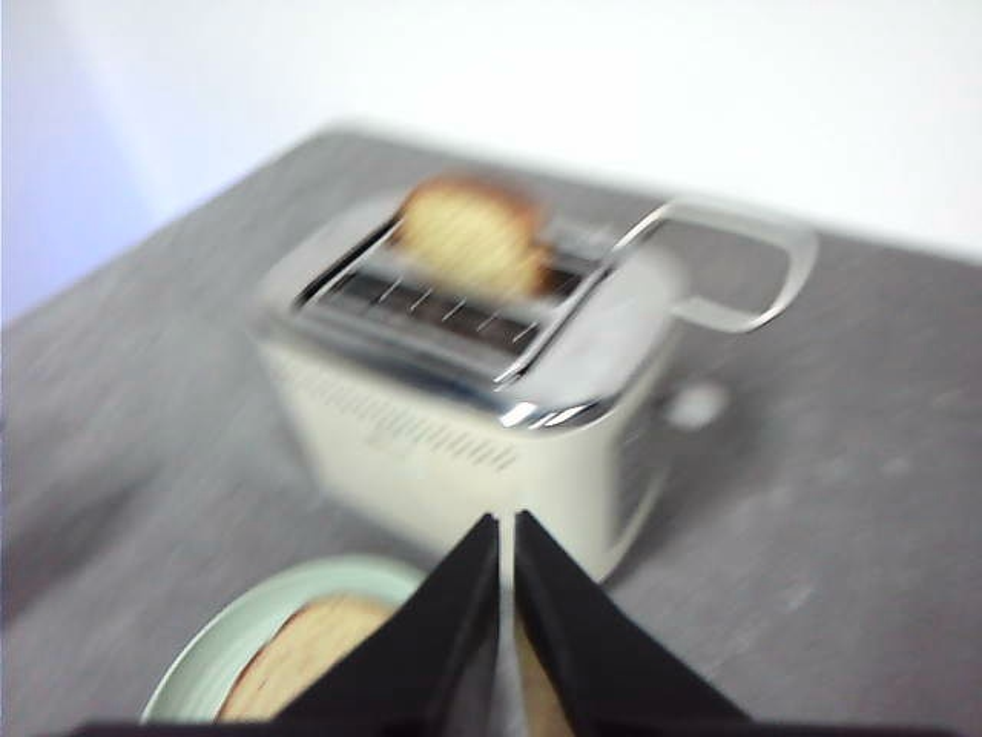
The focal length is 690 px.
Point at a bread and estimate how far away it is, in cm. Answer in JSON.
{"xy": [468, 229], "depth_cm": 41.6}
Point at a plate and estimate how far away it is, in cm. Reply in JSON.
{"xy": [192, 690], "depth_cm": 44.3}
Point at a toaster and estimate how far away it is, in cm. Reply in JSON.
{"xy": [441, 407], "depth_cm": 35.5}
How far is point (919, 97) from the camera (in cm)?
60.2
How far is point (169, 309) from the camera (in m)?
0.75
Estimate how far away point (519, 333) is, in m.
0.38
